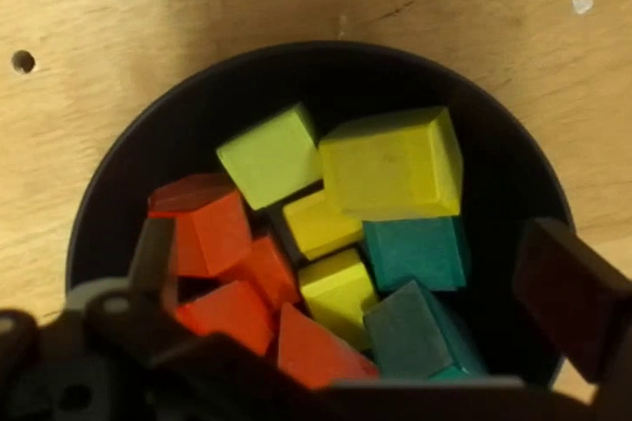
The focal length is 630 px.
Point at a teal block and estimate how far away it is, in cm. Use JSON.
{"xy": [415, 246], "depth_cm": 23.8}
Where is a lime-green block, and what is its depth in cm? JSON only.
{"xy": [269, 160], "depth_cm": 22.8}
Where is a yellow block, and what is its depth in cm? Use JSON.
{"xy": [335, 282], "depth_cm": 24.8}
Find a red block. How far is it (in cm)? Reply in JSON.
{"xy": [231, 312], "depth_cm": 24.0}
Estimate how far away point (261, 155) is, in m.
0.228
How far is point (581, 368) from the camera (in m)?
0.134
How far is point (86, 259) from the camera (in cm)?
20.9
